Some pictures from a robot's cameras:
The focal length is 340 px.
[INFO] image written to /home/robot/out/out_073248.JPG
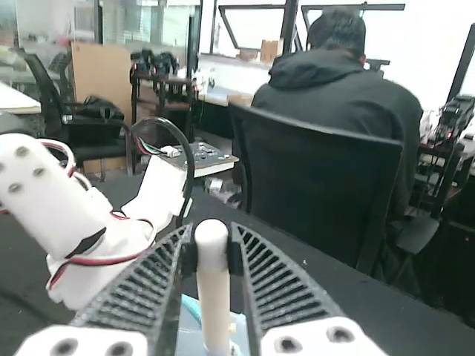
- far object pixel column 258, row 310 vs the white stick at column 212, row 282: The white stick at column 212, row 282
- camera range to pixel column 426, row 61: 2.020 m
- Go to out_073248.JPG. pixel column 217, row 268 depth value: 0.122 m
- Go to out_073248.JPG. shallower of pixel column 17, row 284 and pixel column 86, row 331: Pixel column 86, row 331
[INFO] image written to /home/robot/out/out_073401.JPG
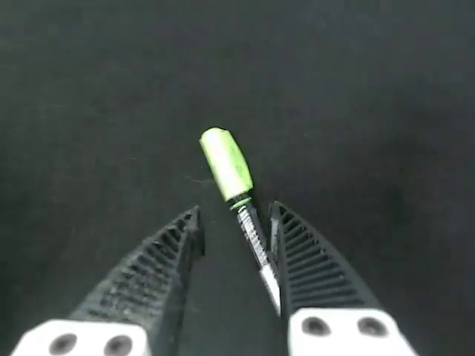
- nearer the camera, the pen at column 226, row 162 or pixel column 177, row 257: Pixel column 177, row 257
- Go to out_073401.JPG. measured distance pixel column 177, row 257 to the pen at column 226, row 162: 0.093 m
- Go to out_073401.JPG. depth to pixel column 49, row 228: 0.186 m
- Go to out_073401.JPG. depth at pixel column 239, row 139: 0.203 m
